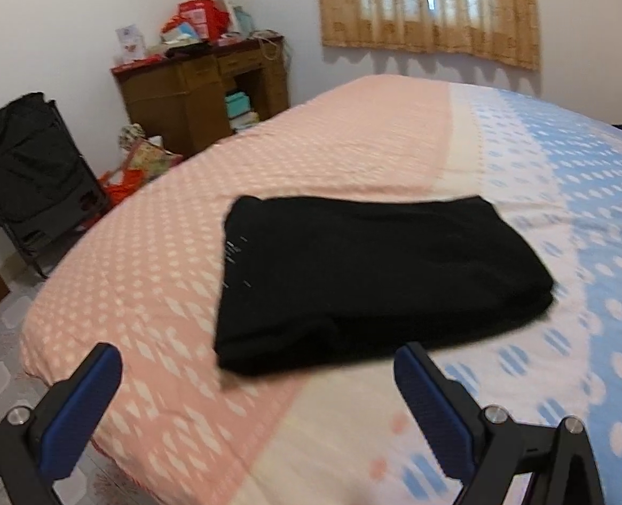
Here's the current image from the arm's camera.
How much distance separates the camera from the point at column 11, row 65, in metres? ~0.922 metres.
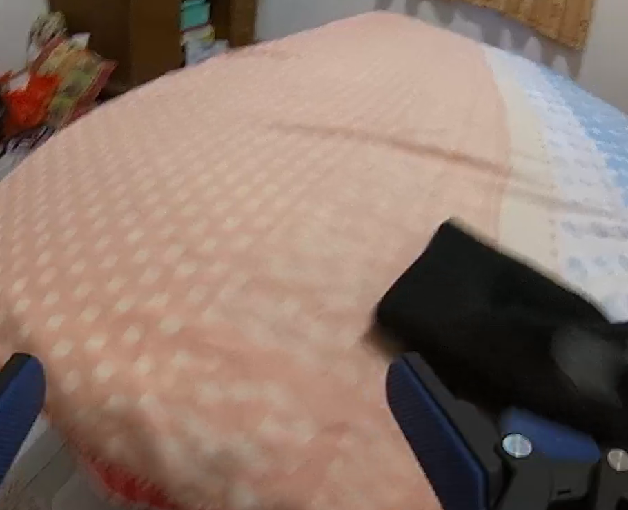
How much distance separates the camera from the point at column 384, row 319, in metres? ~0.214 metres.
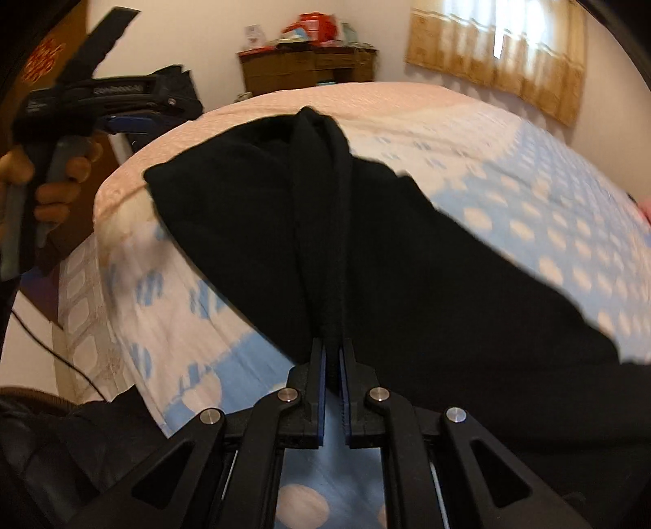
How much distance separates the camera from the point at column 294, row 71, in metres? ~1.355 metres.
